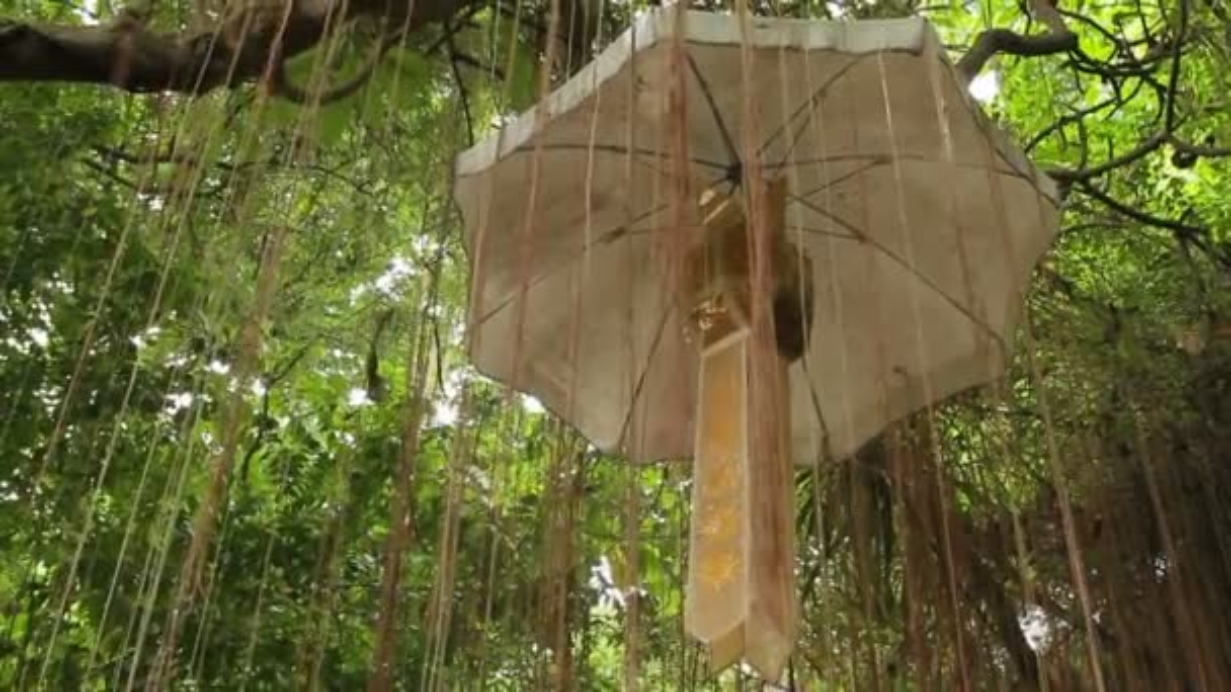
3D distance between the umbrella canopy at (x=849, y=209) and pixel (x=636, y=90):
0.53 metres
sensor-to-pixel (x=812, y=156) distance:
3.78 metres
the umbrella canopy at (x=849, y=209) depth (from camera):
3.89 metres
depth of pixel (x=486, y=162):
3.70 metres
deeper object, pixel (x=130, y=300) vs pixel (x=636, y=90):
pixel (x=130, y=300)
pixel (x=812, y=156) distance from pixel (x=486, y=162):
0.54 metres
